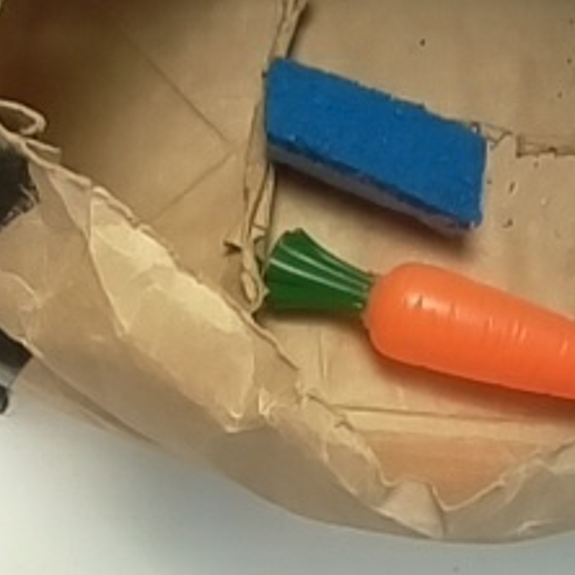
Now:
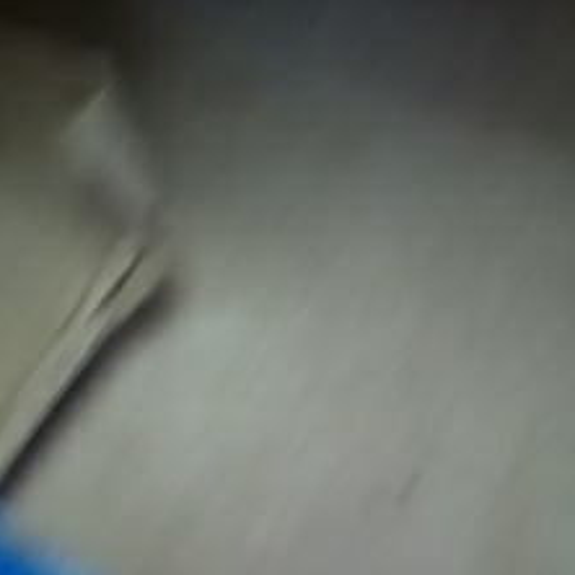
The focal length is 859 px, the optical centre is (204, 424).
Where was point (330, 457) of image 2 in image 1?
[391, 40]
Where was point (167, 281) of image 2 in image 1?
[308, 1]
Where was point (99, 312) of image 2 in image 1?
[292, 13]
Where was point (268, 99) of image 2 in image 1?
out of view
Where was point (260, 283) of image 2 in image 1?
out of view
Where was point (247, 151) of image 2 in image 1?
out of view
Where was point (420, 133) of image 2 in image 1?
out of view
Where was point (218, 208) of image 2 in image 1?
out of view
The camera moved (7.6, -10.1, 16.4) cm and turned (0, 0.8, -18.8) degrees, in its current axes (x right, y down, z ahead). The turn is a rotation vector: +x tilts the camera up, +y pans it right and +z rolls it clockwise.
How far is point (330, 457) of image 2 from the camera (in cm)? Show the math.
Match in image 1: (391, 40)
Lens distortion: too large to triangulate
Estimated depth ≈ 10.4 cm
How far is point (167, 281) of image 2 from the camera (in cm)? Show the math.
Match in image 1: (308, 1)
Lens distortion: too large to triangulate
Estimated depth ≈ 10.7 cm
